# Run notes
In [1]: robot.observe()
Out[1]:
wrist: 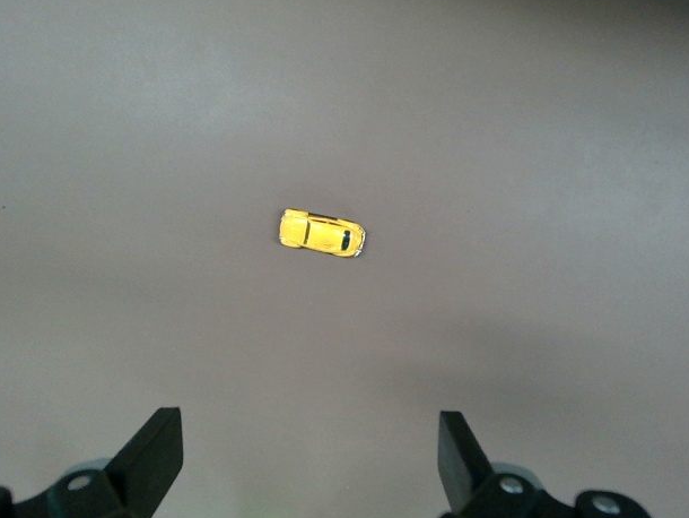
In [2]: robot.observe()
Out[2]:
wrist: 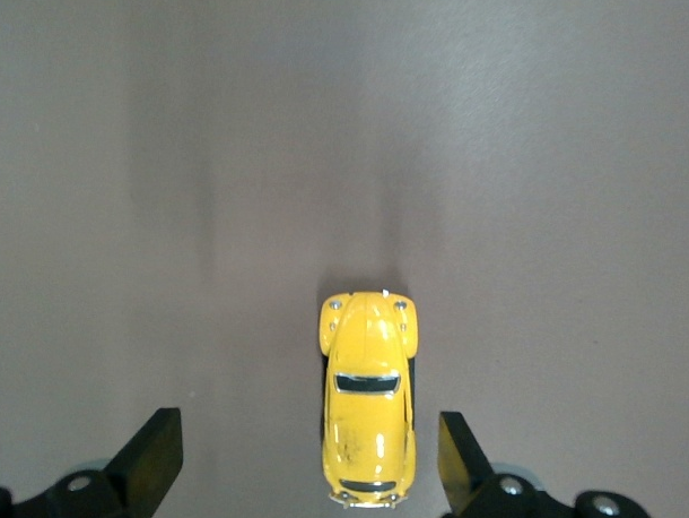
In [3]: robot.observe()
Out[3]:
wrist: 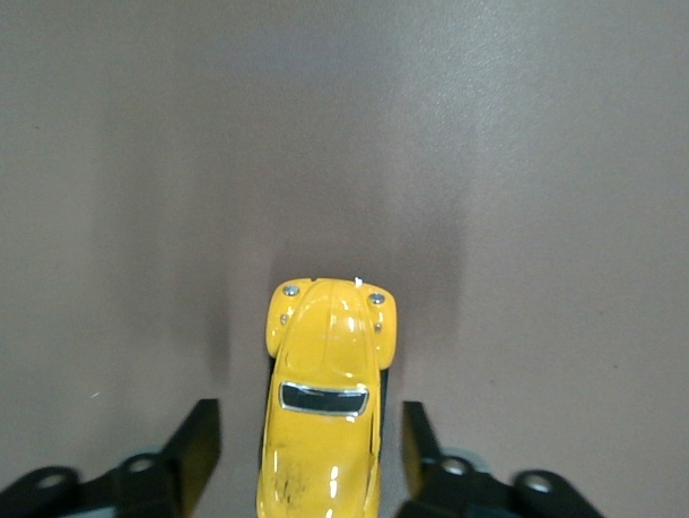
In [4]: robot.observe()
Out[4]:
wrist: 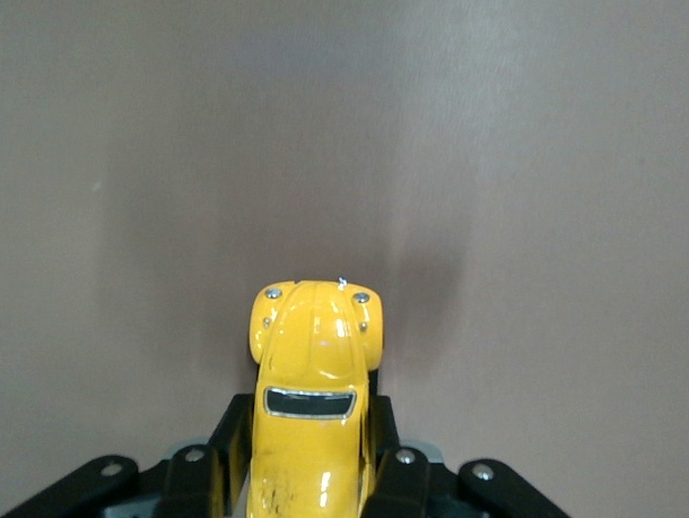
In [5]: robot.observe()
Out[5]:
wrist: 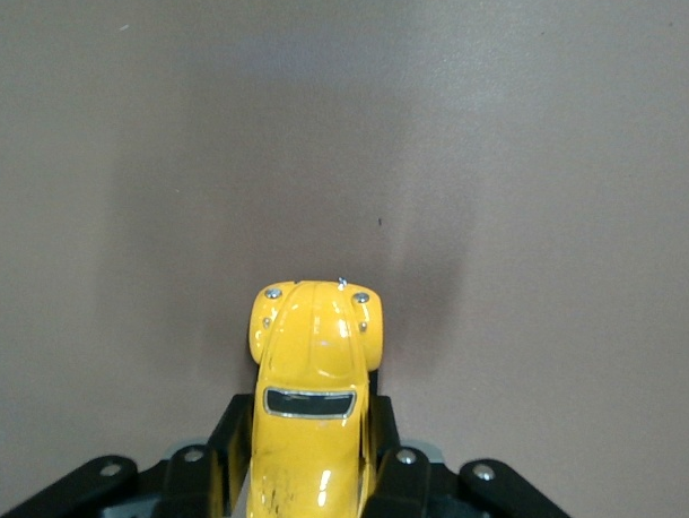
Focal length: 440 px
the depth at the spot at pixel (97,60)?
About 0.168 metres.

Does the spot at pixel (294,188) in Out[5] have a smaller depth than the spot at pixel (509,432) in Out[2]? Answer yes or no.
Yes.

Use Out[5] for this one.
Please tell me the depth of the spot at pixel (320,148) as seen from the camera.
About 0.168 metres.

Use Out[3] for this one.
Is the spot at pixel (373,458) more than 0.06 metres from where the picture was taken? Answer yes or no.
Yes.

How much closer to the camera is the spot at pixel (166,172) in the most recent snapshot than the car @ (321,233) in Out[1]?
0.377 metres.

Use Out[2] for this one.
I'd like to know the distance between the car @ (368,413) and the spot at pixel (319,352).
About 0.048 metres.

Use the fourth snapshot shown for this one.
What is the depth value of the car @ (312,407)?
About 0.135 metres.

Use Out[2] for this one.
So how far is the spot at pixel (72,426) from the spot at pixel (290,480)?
About 0.126 metres.

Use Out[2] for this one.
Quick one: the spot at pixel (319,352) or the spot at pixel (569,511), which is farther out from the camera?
The spot at pixel (319,352).

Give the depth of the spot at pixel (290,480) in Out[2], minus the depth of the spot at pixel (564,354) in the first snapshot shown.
-0.364 metres.

